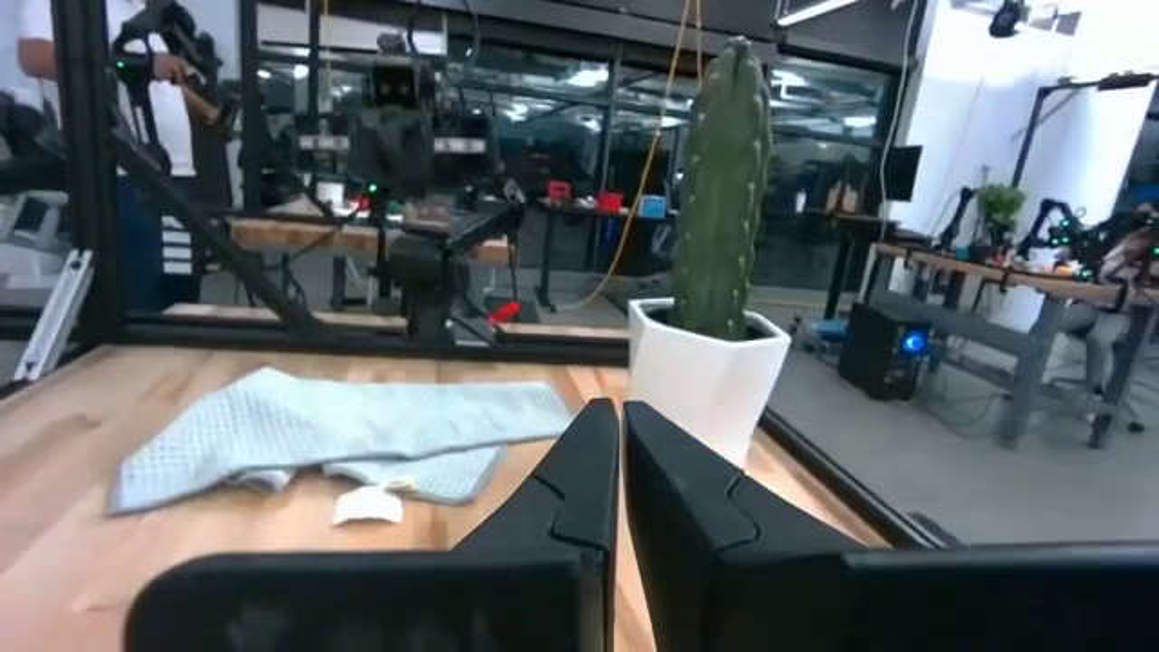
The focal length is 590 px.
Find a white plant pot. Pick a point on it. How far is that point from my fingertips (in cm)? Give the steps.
Where the fingertips would meet: at (634, 425), depth ~ 10.9 cm
White plant pot: at (701, 377), depth ~ 47.9 cm
Forward = object depth - fingertip depth = 47.9 - 10.9 = 37.0 cm
Right of the fingertips ~ 9.1 cm
Down from the fingertips ~ 2.5 cm
Distance = sqrt(forward**2 + right**2 + down**2) = sqrt(37.0**2 + 9.1**2 + 2.5**2) = 38.2 cm
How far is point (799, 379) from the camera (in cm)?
371.2
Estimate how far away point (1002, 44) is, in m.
4.202
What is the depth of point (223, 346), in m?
0.695
